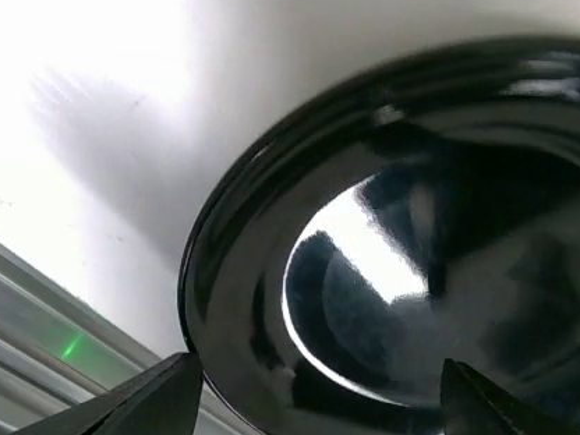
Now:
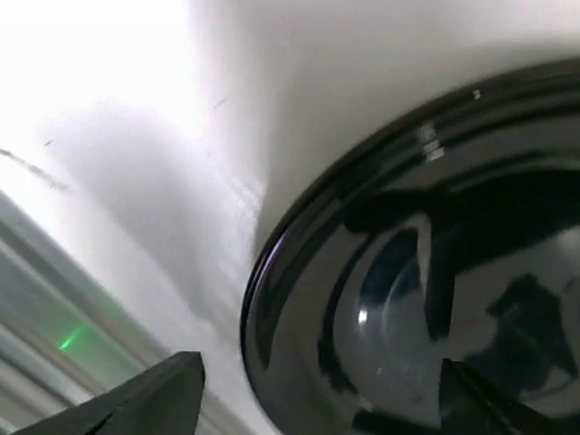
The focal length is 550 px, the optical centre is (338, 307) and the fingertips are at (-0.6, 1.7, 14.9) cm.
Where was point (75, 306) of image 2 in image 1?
[68, 317]
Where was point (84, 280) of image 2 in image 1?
[66, 292]
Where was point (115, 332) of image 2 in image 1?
[110, 339]
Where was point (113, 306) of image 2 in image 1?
[101, 314]
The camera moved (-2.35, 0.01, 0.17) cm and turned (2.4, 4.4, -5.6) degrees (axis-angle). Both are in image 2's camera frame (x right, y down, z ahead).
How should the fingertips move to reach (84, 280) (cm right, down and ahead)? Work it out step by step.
In image 1: (66, 292)
Lens distortion: small
Without the rotation = (66, 292) rotated by (-2.4, -4.4, 5.6) degrees = (13, 285)
Disparity in x = 13 - 84 = -71 px
Pixels from centre = 13 - 338 = -325 px
Depth = (focal length · move right - pixels from centre · move ahead) / disparity = (550 · (-2.35) - (-325) · 0.17) / (-71) = (-1292.5 - (-55.25)) / (-71) = -1237.25 / (-71) = 17.4 cm
Right of the camera = (x - centre x) · depth / focal length = (84 - 338) · 17.4 / 550 = -8.0 cm
Down from the camera = (y - centre y) · depth / focal length = (280 - 307) · 17.4 / 550 = -0.9 cm
Offset = (right, down, depth) - fingertips = (-8.0, -0.9, 17.4) - (-0.6, 1.7, 14.9) = (-7.4, -2.6, 2.5) cm
Between the fingers? no
